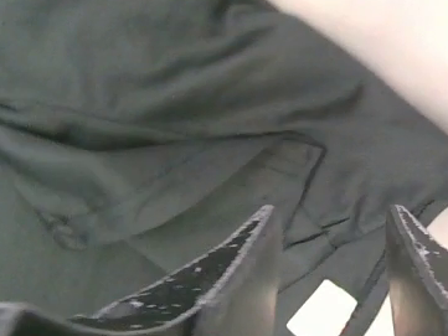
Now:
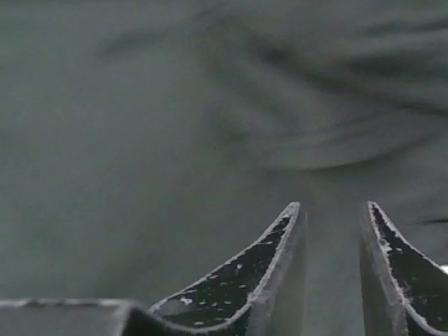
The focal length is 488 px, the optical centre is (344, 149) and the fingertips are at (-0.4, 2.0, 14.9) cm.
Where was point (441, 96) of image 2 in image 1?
[254, 122]
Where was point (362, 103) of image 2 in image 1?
[170, 150]
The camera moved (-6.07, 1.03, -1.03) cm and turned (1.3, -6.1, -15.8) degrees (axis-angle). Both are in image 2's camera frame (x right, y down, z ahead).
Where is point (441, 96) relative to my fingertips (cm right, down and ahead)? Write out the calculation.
In image 1: (254, 122)
Lens distortion: small
Corrected for the turn = (254, 122) rotated by (-1.3, 6.1, 15.8) degrees = (315, 117)
Disparity in x = 315 - 441 = -126 px
Pixels from centre = 315 - 344 = -29 px
Depth = (focal length · move right - pixels from centre · move ahead) / disparity = (488 · (-6.07) - (-29) · (-1.03)) / (-126) = (-2962.16 - 29.87) / (-126) = -2992.03 / (-126) = 23.7 cm
Right of the camera = (x - centre x) · depth / focal length = (441 - 344) · 23.7 / 488 = 4.7 cm
Down from the camera = (y - centre y) · depth / focal length = (96 - 149) · 23.7 / 488 = -2.6 cm
Offset = (right, down, depth) - fingertips = (4.7, -2.6, 23.7) - (-0.4, 2.0, 14.9) = (5.1, -4.6, 8.8) cm
Would closing now pinch that exact spot? no
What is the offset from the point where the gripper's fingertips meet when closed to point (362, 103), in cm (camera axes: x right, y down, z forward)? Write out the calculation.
In image 1: (170, 150)
Lens distortion: small
Corrected for the turn = (170, 150) rotated by (-1.3, 6.1, 15.8) degrees = (231, 122)
Disparity in x = 231 - 362 = -131 px
Pixels from centre = 231 - 344 = -113 px
Depth = (focal length · move right - pixels from centre · move ahead) / disparity = (488 · (-6.07) - (-113) · (-1.03)) / (-131) = (-2962.16 - 116.39) / (-131) = -3078.55 / (-131) = 23.5 cm
Right of the camera = (x - centre x) · depth / focal length = (362 - 344) · 23.5 / 488 = 0.9 cm
Down from the camera = (y - centre y) · depth / focal length = (103 - 149) · 23.5 / 488 = -2.2 cm
Offset = (right, down, depth) - fingertips = (0.9, -2.2, 23.5) - (-0.4, 2.0, 14.9) = (1.3, -4.2, 8.6) cm
Would closing now pinch that exact spot? no
